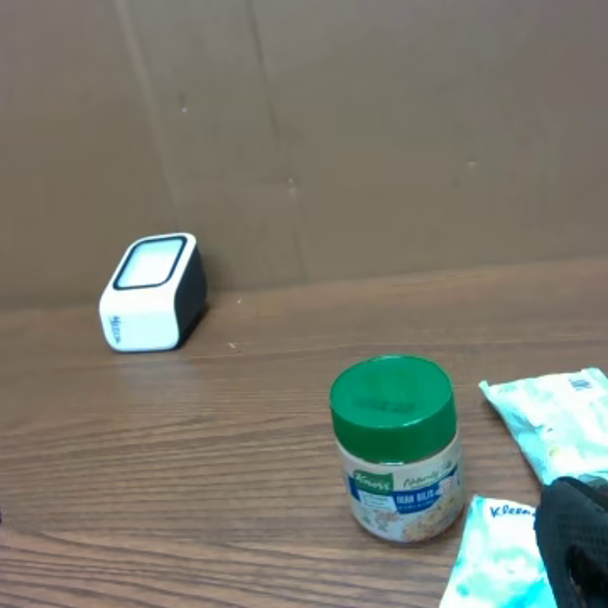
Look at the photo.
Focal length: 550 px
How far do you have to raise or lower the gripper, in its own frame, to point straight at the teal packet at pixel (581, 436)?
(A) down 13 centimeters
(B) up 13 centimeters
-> A
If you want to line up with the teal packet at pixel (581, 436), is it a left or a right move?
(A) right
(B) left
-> A
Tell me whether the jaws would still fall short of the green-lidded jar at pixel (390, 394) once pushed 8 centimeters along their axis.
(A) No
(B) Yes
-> B
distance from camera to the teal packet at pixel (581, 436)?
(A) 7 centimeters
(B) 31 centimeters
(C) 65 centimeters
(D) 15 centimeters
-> B
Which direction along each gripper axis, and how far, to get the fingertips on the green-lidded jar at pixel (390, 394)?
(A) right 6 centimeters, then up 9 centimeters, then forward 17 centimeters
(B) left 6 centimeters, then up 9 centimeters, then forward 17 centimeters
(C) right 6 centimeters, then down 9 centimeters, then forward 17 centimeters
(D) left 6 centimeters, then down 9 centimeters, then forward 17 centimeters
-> C
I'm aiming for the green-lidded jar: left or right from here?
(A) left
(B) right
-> B
